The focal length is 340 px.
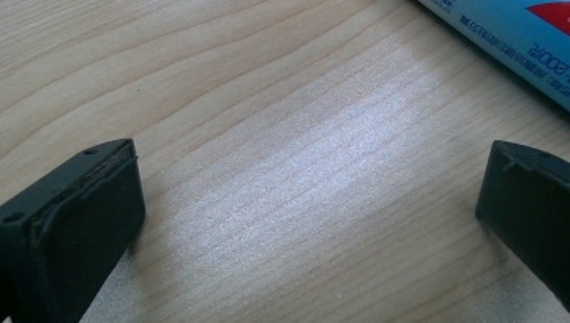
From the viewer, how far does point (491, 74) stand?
0.12m

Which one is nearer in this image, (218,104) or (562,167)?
(562,167)

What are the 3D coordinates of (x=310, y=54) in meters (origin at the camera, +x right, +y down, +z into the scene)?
(0.009, -0.038, 0.120)

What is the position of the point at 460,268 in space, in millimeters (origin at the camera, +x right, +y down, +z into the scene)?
(49, 30, 94)

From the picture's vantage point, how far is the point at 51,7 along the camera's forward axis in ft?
0.42

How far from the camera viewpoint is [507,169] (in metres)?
0.07

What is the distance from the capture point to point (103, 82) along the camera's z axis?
0.12m

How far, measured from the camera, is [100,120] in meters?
0.11

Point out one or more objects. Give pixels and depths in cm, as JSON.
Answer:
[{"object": "toothpaste tube", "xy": [531, 32], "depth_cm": 9.8}]

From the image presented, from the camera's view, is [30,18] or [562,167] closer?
[562,167]

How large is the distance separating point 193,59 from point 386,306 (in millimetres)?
98

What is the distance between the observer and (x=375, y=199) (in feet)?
0.33

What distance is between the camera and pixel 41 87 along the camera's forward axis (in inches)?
4.48

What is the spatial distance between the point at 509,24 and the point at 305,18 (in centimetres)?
6.6

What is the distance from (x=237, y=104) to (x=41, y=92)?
65 mm

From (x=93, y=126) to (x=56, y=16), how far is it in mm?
51

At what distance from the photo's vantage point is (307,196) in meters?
0.10
